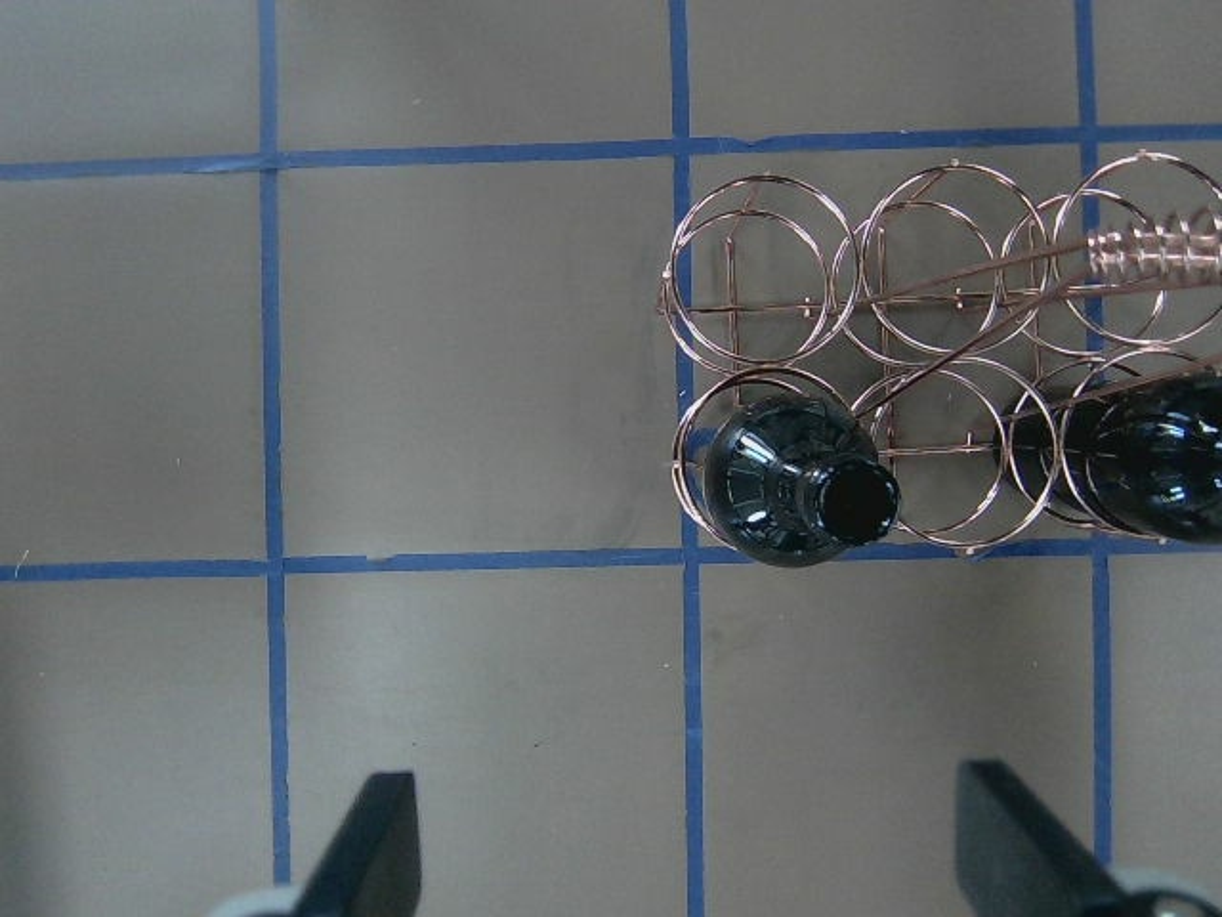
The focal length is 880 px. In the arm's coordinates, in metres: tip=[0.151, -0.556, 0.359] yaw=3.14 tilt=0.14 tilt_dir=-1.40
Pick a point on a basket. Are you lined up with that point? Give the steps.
Basket: pixel (764, 287)
Going straight down, the gripper lands at: (654, 587)
Offset right in the image: about 0.067 m
Offset up in the image: about 0.174 m
Image right, in the arm's axes = (cos(yaw), sin(yaw)) = (cos(3.14), sin(3.14)) = (-1.000, 0.002)
Image up, in the arm's axes = (-sin(yaw), cos(yaw)) = (-0.002, -1.000)
Move = offset right * image right + offset up * image up = 0.067 * (-1.000, 0.002) + 0.174 * (-0.002, -1.000) = (-0.067, -0.174) m
Goal = tip + move = (0.151, -0.556) + (-0.067, -0.174) = (0.084, -0.730) m
Length of the move = sqrt((-0.067)^2 + (-0.174)^2) = 0.186 m
Lined up (within 0.02 m)? 0.186 >= 0.02, so no
